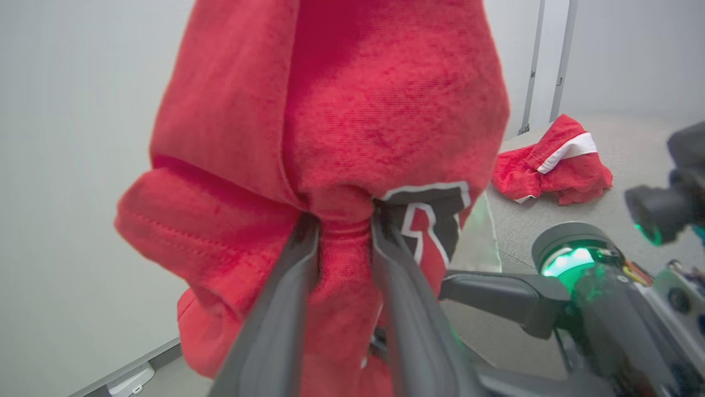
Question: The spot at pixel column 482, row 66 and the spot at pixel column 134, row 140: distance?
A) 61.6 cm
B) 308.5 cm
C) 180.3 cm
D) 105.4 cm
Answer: A

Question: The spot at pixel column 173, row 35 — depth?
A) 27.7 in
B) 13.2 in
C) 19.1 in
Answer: C

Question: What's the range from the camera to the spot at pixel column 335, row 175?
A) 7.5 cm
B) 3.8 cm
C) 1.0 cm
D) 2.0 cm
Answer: A

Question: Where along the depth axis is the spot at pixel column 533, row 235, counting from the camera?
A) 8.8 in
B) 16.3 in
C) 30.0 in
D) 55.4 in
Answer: B

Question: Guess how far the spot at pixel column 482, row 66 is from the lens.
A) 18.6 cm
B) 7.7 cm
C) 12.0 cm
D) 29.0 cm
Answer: B

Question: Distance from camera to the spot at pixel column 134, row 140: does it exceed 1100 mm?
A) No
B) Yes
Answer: A

